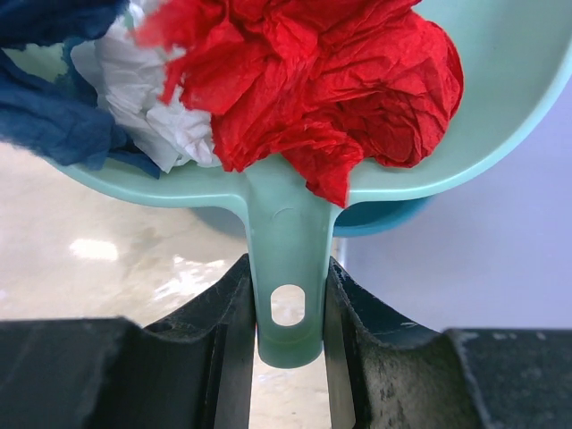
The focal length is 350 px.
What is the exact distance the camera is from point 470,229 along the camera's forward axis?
38.3cm

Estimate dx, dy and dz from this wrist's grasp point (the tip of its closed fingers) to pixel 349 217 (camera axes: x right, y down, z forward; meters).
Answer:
(0.045, -0.020, 0.118)

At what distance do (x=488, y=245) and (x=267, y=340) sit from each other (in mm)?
314

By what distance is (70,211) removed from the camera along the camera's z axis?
1.377 ft

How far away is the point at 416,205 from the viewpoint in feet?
0.911

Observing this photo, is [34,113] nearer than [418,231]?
Yes

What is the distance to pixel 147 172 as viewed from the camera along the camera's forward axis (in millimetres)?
99

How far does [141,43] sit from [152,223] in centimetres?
40.5

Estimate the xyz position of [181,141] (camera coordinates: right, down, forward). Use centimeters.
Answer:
(-2.9, -2.0, 9.0)

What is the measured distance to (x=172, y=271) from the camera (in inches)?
18.02

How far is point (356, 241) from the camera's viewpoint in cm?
56.0

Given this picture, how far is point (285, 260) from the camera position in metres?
0.116

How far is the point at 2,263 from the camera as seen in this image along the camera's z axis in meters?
0.385

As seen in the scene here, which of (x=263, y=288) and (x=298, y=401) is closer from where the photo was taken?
(x=263, y=288)

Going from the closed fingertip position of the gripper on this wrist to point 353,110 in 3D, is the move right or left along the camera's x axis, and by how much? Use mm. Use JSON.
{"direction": "right", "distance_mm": 18}

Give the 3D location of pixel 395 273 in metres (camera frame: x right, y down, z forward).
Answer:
(0.140, 0.073, 0.482)

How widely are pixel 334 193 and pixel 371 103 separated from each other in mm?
26

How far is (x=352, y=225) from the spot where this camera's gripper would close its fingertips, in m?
0.119

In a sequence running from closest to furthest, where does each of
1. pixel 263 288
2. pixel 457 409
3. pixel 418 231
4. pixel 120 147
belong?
pixel 457 409, pixel 120 147, pixel 263 288, pixel 418 231

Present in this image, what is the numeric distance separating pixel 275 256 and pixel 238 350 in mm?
37

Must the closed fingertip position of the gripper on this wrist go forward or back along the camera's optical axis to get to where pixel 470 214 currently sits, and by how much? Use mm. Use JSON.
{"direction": "forward", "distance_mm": 236}

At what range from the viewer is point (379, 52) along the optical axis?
0.086 m

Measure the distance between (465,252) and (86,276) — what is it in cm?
43.9

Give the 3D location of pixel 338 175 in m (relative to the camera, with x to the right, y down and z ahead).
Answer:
(0.013, -0.012, 0.098)

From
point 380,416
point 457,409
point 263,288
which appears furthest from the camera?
point 263,288

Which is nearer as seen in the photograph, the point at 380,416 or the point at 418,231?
the point at 380,416

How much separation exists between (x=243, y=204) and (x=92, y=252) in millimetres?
395
